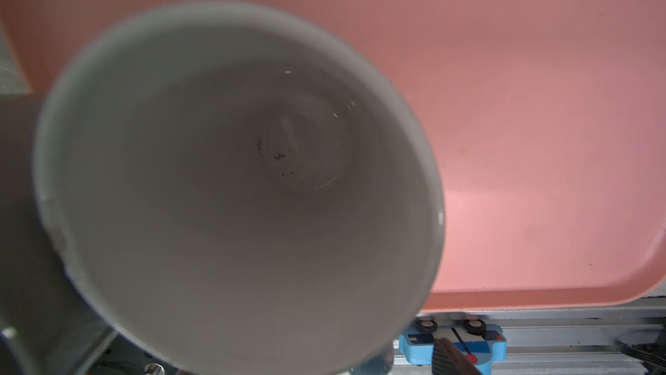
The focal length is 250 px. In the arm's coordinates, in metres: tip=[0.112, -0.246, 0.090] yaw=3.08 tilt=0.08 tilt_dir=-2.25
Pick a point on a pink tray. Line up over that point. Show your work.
Pink tray: pixel (488, 212)
Going straight down, the gripper lands at: (345, 226)
Error right in the image ≈ 0.095 m
Error up in the image ≈ 0.010 m
Image right, in the arm's axes = (cos(yaw), sin(yaw)) = (cos(3.08), sin(3.08)) = (-0.998, 0.062)
Image up, in the arm's axes = (-sin(yaw), cos(yaw)) = (-0.062, -0.998)
Move = error right × image right + error up × image up = 0.095 × (-0.998, 0.062) + 0.010 × (-0.062, -0.998) = (-0.095, -0.004) m
Goal = tip + move = (0.112, -0.246) + (-0.095, -0.004) = (0.017, -0.250) m
Length of the move = √((-0.095)² + (-0.004)²) = 0.095 m
Already lined up (within 0.02 m)? 0.095 ≥ 0.02, so no
